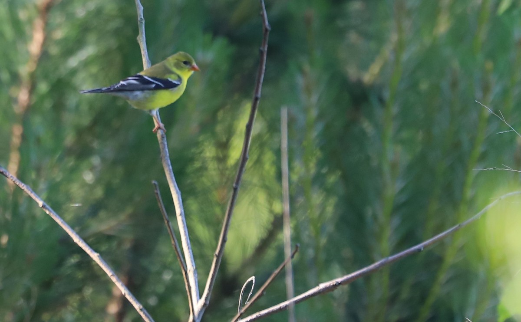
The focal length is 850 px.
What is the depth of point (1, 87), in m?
0.826
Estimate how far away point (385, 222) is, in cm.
77.6
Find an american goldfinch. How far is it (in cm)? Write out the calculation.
Position in the image: (154, 85)
Edge pixels: (80, 92), (198, 67)
Apparent size = √((198 − 80)² + (92 − 67)²) = 121 px
Physical size ≈ 12.0 cm
Distance from the camera = focal length × physical size ÷ apparent size = 850 × 12.0 ÷ 121 = 84.3 cm
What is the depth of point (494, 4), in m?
0.798
